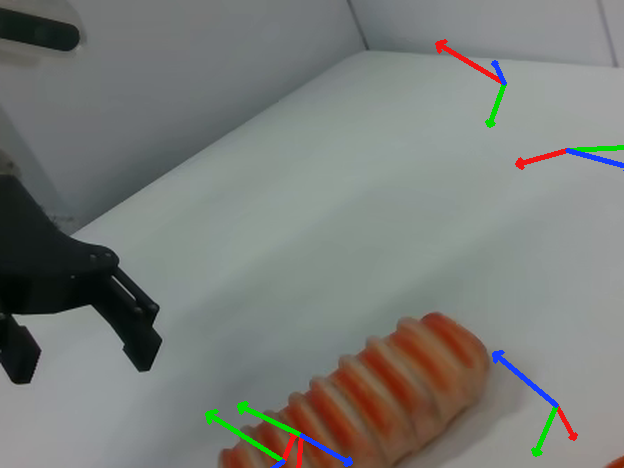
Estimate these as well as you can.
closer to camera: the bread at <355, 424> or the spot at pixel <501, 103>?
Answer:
The bread at <355, 424>
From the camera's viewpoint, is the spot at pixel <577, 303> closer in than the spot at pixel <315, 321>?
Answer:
Yes
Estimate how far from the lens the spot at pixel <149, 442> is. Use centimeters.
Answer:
53.0cm
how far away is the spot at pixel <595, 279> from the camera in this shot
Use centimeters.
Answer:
47.2cm
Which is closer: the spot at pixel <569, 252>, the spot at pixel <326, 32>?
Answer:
The spot at pixel <569, 252>
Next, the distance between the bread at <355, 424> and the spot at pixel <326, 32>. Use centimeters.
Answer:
69.1cm
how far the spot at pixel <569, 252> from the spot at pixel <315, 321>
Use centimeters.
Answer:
16.7cm
